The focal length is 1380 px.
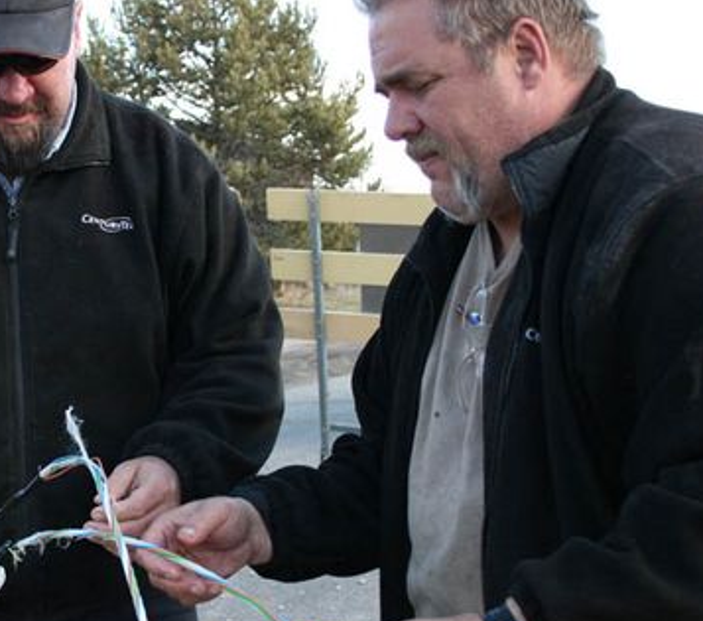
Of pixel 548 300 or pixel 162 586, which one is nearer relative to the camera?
pixel 548 300

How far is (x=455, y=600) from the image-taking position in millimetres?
2184

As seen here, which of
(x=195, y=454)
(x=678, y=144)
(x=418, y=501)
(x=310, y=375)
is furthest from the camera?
(x=310, y=375)

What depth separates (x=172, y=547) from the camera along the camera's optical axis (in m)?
2.44

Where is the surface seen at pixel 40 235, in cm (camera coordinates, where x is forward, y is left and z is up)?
(290, 66, 16)

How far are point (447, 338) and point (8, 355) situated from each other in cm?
101

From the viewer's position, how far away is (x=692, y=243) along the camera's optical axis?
67.2 inches

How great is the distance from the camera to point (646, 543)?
5.35ft

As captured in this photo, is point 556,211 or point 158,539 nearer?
point 556,211

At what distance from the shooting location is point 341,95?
99.2ft

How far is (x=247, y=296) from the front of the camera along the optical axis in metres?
3.07

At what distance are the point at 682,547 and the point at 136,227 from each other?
5.49ft

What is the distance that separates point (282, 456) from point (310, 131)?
1895 cm

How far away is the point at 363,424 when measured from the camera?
8.57 ft

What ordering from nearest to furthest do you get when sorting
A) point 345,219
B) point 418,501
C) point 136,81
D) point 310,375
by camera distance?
1. point 418,501
2. point 345,219
3. point 310,375
4. point 136,81

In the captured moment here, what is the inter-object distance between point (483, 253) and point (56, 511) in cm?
110

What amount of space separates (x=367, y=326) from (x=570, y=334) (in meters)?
8.30

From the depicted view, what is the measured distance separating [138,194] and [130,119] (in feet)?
0.75

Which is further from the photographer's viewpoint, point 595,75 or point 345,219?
point 345,219

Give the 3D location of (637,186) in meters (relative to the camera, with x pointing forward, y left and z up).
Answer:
(1.80, -0.36, 0.16)

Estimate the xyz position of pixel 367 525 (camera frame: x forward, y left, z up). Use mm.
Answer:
(2526, -29, -394)

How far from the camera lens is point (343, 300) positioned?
20.5 metres

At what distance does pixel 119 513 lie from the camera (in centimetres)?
251
